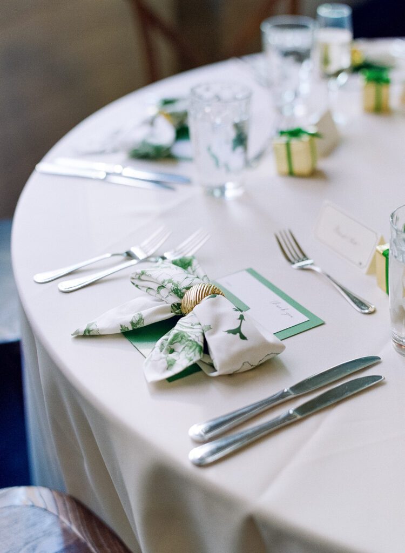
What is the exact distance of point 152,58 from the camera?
2406 mm

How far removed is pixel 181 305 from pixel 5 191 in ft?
6.61

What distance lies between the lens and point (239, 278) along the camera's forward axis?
2.83ft

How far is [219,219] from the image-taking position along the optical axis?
1.04 meters

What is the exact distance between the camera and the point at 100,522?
2.66ft

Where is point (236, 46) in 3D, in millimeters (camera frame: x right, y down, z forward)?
(127, -867, 2182)

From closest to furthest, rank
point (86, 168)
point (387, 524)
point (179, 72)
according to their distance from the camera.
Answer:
point (387, 524) < point (86, 168) < point (179, 72)

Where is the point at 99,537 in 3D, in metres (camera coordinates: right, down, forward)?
(-0.14, 0.35, 0.79)

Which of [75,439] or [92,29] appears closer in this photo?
[75,439]

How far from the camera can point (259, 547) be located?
0.55 metres

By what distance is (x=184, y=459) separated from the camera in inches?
22.5

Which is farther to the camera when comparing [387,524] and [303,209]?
[303,209]

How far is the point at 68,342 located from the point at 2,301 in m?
0.73

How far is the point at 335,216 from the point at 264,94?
80 cm

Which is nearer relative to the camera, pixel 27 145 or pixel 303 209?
pixel 303 209

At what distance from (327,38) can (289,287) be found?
87cm

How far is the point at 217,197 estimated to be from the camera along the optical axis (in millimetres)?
1128

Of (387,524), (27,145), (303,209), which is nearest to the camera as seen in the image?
(387,524)

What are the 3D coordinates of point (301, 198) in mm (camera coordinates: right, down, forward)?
(189, -149, 1104)

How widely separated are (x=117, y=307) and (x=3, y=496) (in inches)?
14.0

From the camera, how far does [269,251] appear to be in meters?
0.94

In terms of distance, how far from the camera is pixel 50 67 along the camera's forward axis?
8.35 ft

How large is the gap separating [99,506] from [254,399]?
32 centimetres
